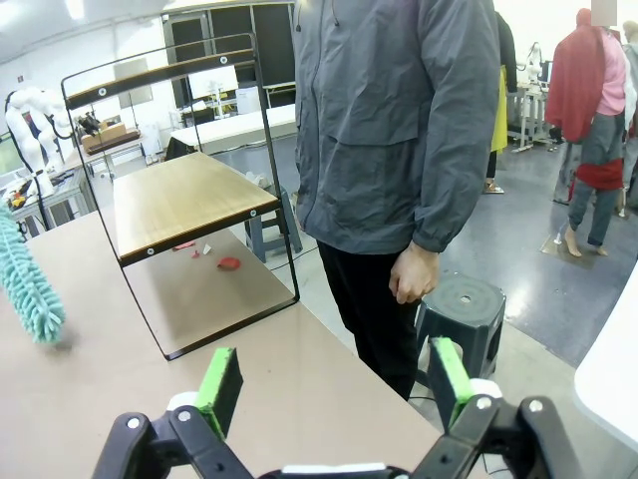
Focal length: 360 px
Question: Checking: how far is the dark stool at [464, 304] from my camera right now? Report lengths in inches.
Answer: approx. 43.3 inches

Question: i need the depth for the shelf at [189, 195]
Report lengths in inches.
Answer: approx. 20.9 inches

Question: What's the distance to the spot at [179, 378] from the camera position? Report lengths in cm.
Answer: approx. 42.3 centimeters

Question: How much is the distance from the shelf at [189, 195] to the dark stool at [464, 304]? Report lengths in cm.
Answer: approx. 92.1 centimeters

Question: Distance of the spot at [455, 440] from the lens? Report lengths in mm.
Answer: approx. 77 millimeters

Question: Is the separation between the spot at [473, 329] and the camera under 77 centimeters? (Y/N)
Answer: N

